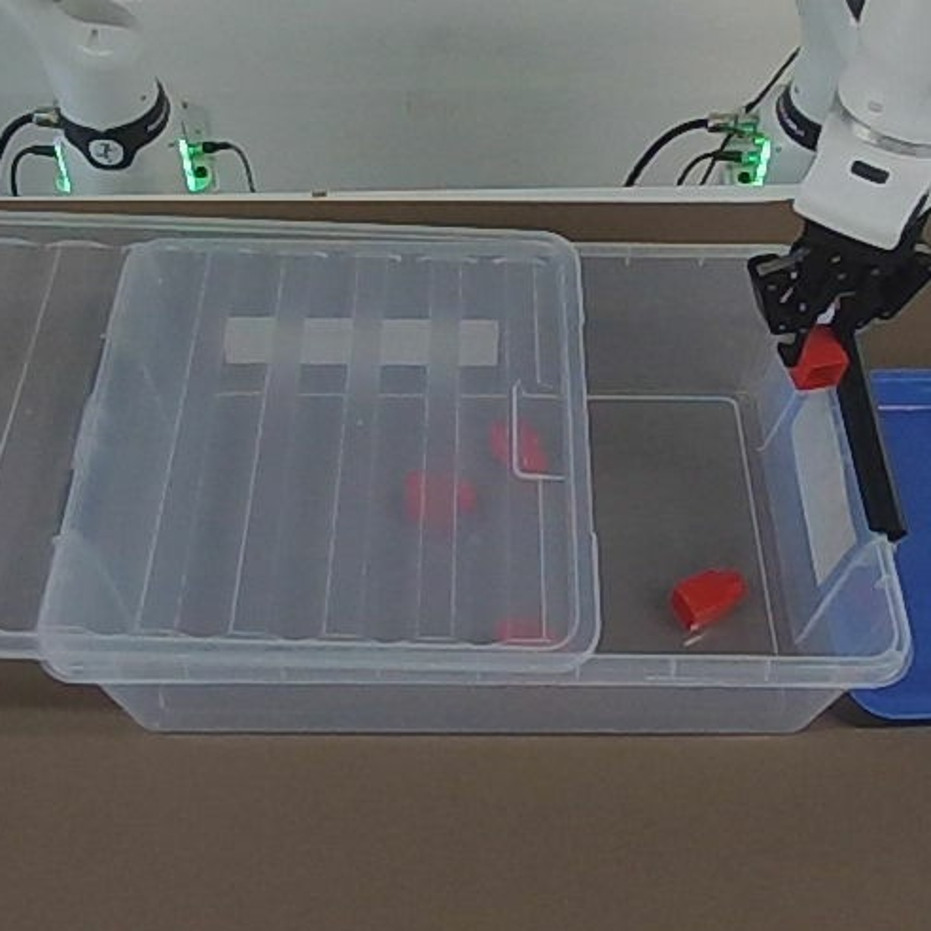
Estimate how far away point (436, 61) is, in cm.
185.2
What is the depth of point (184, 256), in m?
0.955
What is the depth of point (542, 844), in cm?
85.9
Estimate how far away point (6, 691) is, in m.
0.919
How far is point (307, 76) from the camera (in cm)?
185.9
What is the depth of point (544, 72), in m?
1.887
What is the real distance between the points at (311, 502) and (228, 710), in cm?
20.3
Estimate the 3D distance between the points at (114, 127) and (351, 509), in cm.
66.1
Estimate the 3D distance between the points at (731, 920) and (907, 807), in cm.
16.6
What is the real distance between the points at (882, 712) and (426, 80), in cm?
130.4
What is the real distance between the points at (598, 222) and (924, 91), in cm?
60.8
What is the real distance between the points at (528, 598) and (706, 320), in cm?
47.5
